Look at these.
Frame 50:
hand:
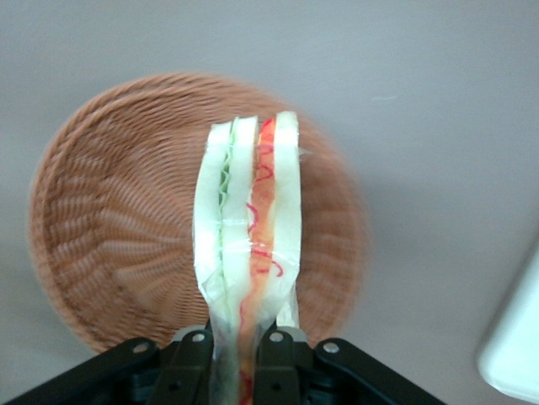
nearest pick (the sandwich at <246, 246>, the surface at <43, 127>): the sandwich at <246, 246>
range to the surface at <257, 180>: 137 mm
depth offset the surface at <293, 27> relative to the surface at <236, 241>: 149 mm
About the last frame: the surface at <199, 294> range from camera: 338 mm
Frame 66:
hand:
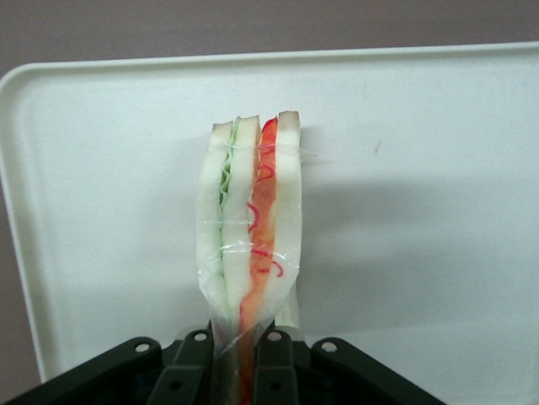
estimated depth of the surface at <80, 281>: 227 mm
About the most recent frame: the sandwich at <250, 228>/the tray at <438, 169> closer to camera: the sandwich
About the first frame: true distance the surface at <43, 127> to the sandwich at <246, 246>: 299 mm
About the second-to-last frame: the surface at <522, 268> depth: 318 mm
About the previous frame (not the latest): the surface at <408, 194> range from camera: 307 mm
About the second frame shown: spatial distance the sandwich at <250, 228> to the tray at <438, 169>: 154 mm
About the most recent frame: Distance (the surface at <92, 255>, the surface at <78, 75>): 118 mm
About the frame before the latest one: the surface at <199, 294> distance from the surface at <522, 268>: 323 mm
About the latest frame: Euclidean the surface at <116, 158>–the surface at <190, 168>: 49 mm
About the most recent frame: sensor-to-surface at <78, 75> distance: 203 mm
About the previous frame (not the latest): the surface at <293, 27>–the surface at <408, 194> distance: 181 mm
